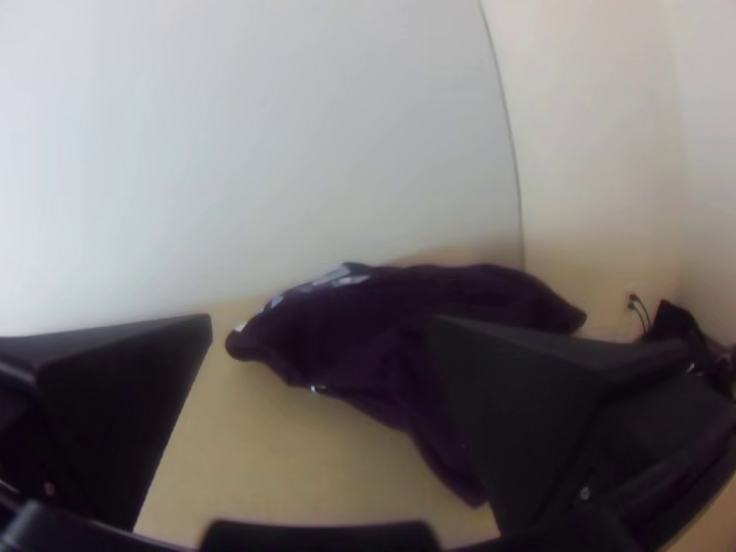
The camera sees the spot at pixel (65,154) at a depth of 54 cm.
In camera coordinates, the spot at pixel (148,350) has a depth of 7 cm.
Between the spot at pixel (514,282) and the spot at pixel (103,237), the greater distance from the camera belongs to the spot at pixel (103,237).
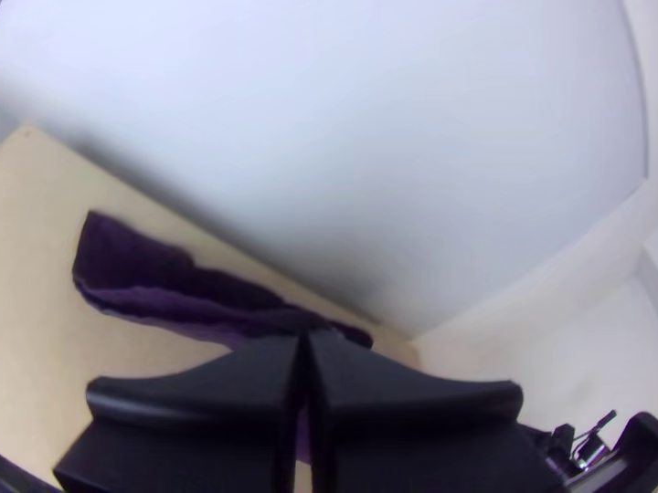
The camera sees the spot at pixel (42,197) at a depth of 31 cm.
In camera coordinates, the shirt seen at (133,264) has a depth of 39 cm.
Between the spot at pixel (156,225) and the spot at pixel (268,174), the greater distance from the camera belongs to the spot at pixel (268,174).
